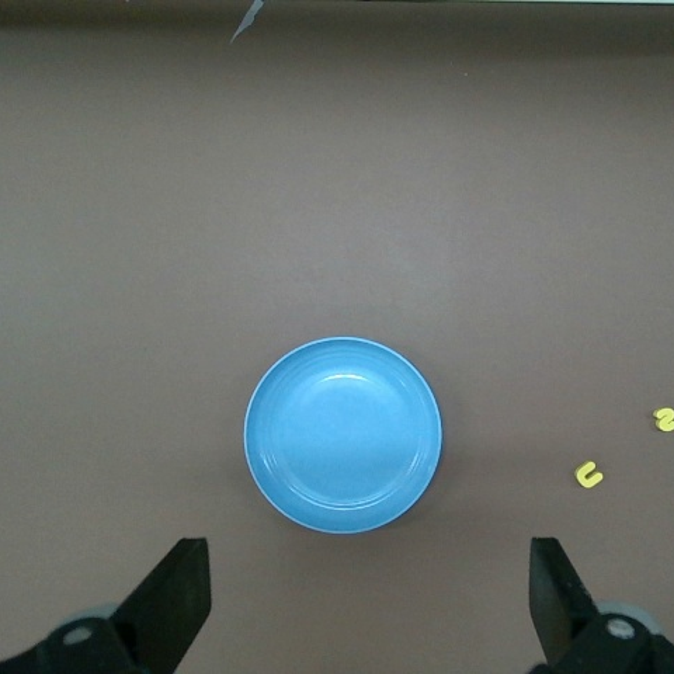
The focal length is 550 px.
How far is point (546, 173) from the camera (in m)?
0.57
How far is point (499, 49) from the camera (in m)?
0.57
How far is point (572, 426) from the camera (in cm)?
57.4
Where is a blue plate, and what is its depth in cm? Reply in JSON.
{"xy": [343, 424], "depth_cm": 56.1}
